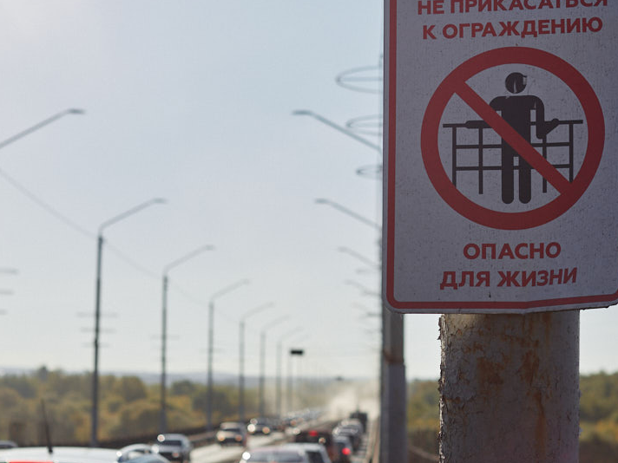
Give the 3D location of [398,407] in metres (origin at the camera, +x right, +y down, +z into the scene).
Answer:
(1.59, 3.13, 20.96)

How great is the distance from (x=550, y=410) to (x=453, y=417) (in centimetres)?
20

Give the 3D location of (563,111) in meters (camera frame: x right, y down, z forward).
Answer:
(0.52, -0.25, 2.42)

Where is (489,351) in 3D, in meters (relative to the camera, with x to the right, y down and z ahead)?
(0.37, 0.25, 2.43)

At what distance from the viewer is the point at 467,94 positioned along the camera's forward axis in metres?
2.46

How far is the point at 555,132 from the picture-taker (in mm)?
2409

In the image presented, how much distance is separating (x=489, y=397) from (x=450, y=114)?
59 cm

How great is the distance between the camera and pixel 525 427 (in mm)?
2380

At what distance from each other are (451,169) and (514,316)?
33cm

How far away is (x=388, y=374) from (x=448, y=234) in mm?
18824

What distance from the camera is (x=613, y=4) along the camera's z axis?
8.21 feet

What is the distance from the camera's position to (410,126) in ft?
8.16

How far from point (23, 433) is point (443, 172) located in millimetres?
60405

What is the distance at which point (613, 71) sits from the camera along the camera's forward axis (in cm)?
245

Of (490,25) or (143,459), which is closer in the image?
(490,25)

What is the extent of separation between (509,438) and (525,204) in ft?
1.56

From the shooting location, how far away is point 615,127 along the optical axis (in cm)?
241

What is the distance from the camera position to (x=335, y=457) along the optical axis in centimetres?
4968

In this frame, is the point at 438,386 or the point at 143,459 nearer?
the point at 438,386

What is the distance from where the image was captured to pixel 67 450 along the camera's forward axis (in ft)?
28.0

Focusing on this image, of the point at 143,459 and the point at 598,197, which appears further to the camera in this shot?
the point at 143,459
